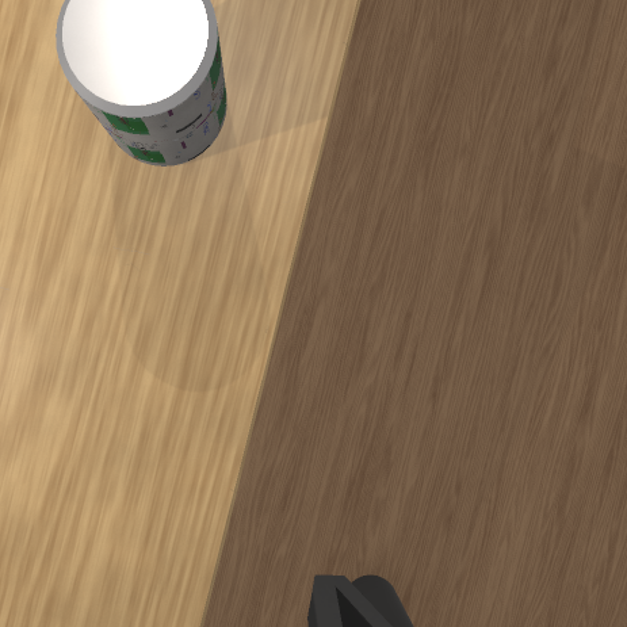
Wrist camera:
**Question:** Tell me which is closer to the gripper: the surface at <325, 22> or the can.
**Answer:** the can

